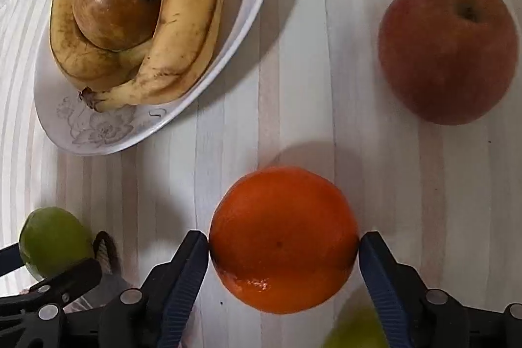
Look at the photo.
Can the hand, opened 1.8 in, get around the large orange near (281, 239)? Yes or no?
No
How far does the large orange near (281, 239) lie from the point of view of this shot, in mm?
104
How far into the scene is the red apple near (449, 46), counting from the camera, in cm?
9.0
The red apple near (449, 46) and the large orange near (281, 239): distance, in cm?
9.1
